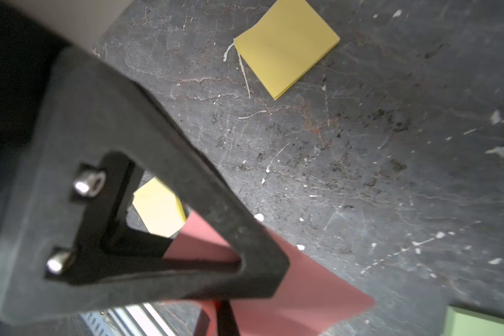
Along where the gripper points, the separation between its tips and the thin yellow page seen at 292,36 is 21 centimetres.
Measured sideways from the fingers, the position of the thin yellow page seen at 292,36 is 7 centimetres to the right.
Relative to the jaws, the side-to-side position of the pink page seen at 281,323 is 2 centimetres to the right.
